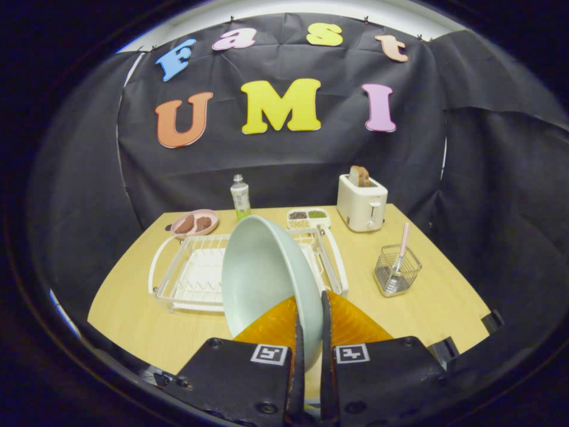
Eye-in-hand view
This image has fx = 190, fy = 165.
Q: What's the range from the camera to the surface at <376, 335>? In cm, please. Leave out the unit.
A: 6.9
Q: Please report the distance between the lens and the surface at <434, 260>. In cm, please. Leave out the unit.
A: 41.0
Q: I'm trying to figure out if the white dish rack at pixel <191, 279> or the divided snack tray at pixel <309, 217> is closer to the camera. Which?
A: white dish rack
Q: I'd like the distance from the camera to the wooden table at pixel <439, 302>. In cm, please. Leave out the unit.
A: 27.7
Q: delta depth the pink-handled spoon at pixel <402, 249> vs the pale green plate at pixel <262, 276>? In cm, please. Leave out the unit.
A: 13.2
